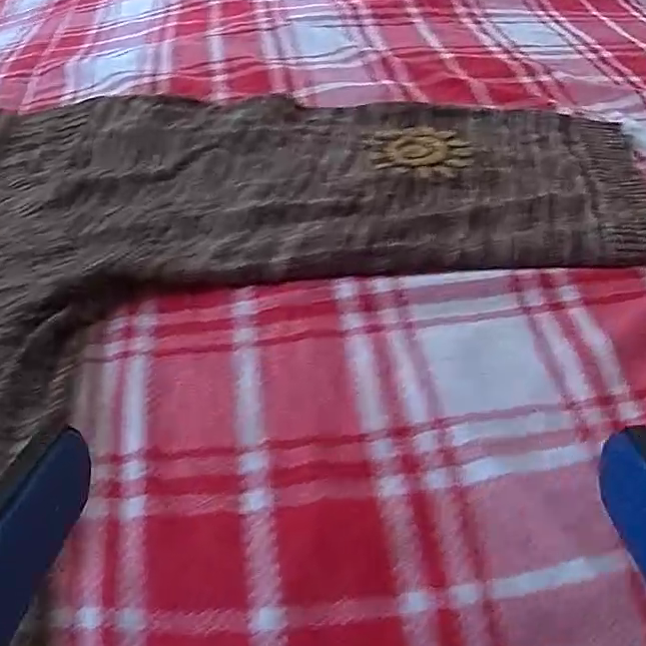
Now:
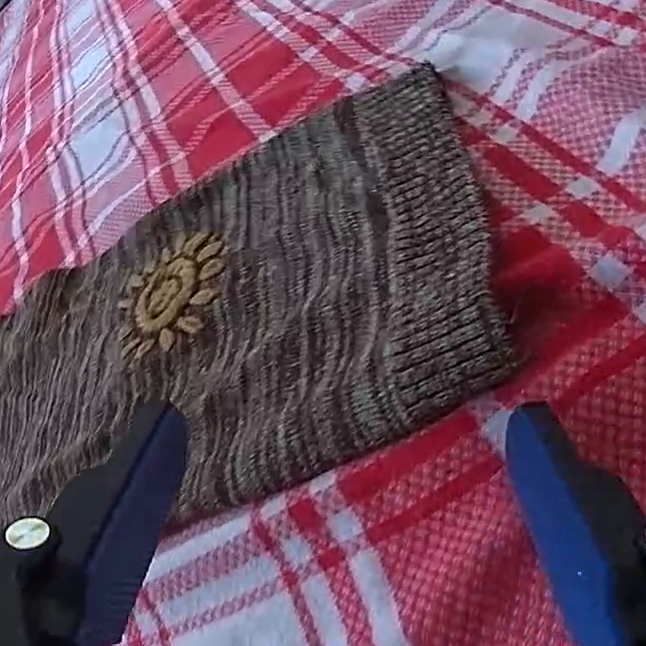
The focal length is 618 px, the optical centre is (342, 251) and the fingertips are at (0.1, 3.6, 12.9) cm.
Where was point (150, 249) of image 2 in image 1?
[394, 123]
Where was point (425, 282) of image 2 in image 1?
[623, 210]
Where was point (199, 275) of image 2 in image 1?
[451, 152]
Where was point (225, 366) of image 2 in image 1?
[476, 201]
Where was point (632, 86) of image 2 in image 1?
out of view
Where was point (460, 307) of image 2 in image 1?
out of view
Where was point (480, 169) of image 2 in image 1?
[643, 185]
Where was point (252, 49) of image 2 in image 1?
[478, 53]
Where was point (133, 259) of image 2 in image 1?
[375, 122]
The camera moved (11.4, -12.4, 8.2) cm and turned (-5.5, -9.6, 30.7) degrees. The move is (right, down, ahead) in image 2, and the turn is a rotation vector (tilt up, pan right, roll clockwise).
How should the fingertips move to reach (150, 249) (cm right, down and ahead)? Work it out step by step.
Same point in image 1: (394, 123)
Lens distortion: small
Without the rotation = (394, 123) rotated by (5.5, 9.6, -30.7) degrees = (405, 22)
Disparity in x = 405 - 150 = 255 px
Pixels from centre = 405 - 342 = 63 px
Depth = (focal length * move right - pixels from centre * move ahead) / disparity = (618 * 11.4 - 63 * 8.2) / 255 = (7045.2 - 516.6) / 255 = 6528.6 / 255 = 25.6 cm
Right of the camera ≈ -8.2 cm
Down from the camera ≈ -0.1 cm
From the fingertips = (right, down, depth) - fingertips = (-8.2, -0.1, 25.6) - (0.1, 3.6, 12.9) = (-8.3, -3.7, 12.7) cm
Is that point where the fingertips would close? no
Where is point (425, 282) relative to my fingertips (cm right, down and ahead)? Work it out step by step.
Same point in image 1: (623, 210)
Lens distortion: too large to triangulate
Depth ≈ 15.5 cm
Right of the camera = (x - centre x) * depth / focal length = (425 - 342) * 15.5 / 618 = 2.1 cm
Down from the camera = (y - centre y) * depth / focal length = (282 - 251) * 15.5 / 618 = 0.8 cm
From the fingertips = (right, down, depth) - fingertips = (2.1, 0.8, 15.5) - (0.1, 3.6, 12.9) = (2.0, -2.8, 2.6) cm
Is that point where the fingertips would close? no
